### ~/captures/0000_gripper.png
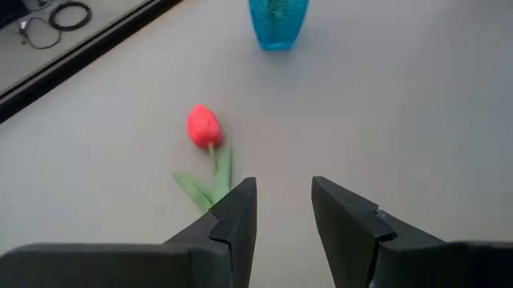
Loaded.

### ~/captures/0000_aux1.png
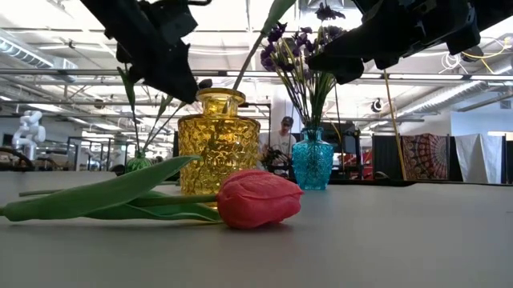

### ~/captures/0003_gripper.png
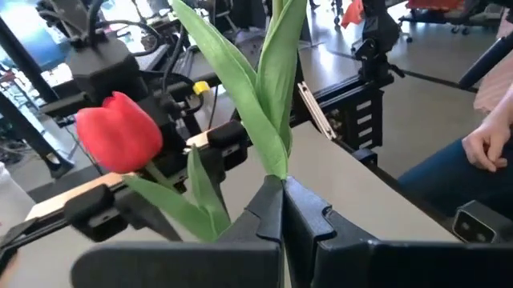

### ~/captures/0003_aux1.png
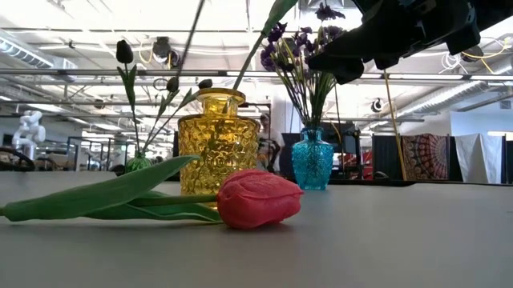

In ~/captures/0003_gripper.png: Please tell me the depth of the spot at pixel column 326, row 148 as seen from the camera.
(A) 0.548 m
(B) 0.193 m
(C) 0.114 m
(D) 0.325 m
A
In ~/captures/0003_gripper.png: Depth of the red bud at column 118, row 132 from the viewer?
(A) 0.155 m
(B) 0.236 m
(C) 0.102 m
A
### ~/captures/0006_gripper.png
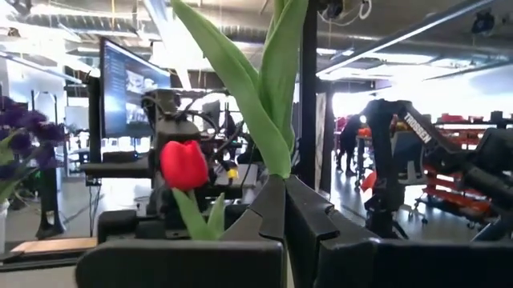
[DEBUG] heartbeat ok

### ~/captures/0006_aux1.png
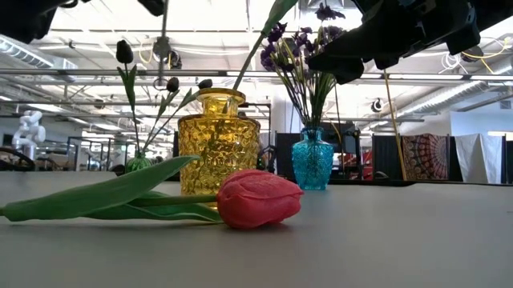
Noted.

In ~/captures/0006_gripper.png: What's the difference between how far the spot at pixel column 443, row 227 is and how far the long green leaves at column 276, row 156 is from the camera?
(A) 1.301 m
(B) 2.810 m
B
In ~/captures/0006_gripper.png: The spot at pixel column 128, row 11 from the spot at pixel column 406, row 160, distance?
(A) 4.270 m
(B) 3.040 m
A
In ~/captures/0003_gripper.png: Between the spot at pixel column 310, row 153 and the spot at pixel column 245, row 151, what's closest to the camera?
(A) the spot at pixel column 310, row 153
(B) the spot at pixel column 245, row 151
B
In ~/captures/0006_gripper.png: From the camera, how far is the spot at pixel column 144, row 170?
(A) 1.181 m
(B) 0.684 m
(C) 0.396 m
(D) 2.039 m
A
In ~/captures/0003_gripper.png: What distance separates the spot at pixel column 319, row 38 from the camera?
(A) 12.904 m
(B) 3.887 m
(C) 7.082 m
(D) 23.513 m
B
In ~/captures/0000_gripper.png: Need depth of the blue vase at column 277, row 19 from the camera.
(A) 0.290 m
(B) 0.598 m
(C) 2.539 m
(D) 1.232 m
A
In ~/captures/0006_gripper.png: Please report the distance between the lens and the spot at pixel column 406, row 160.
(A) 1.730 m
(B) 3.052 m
B
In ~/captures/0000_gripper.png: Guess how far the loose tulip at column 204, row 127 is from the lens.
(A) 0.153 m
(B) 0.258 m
B
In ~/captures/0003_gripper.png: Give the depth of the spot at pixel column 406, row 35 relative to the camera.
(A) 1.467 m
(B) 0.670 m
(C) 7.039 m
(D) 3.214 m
D
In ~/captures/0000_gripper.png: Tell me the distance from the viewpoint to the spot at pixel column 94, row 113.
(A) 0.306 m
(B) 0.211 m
A
